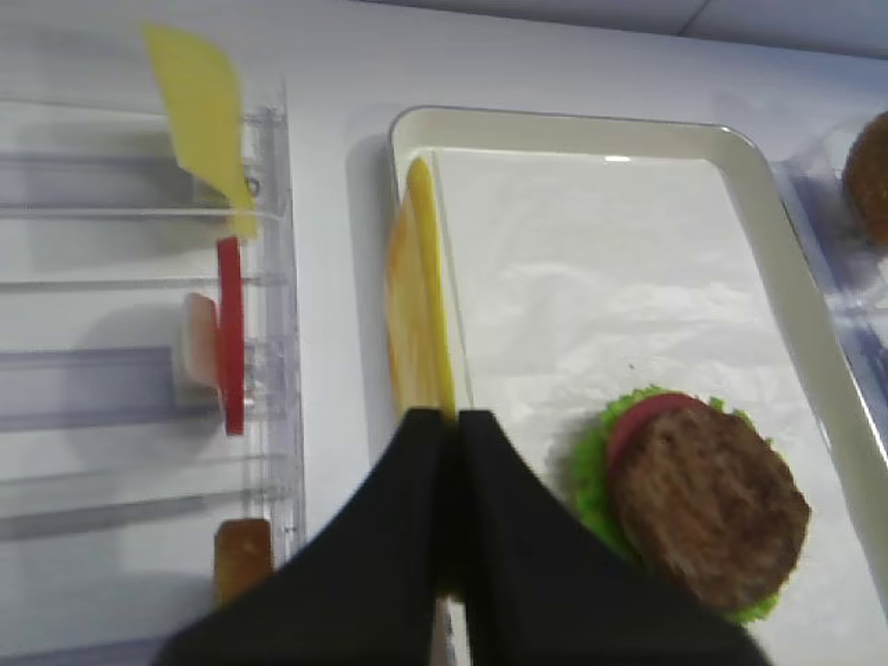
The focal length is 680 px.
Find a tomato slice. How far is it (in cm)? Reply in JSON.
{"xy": [228, 335], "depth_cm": 25.2}
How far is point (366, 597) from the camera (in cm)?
6.3
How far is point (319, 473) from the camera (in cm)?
31.0
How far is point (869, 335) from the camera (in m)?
0.432
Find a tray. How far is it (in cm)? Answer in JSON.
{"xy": [555, 120], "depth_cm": 41.4}
